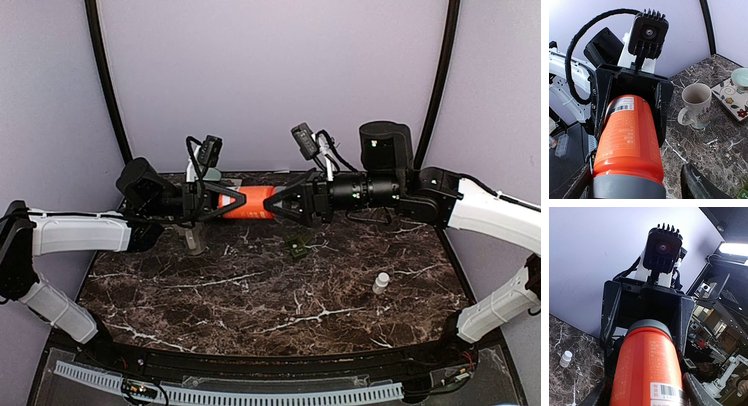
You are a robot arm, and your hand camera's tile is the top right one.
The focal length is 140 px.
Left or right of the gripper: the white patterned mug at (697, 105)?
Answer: right
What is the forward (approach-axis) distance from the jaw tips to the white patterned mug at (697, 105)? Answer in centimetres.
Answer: 26.5
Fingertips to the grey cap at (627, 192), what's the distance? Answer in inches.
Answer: 1.2
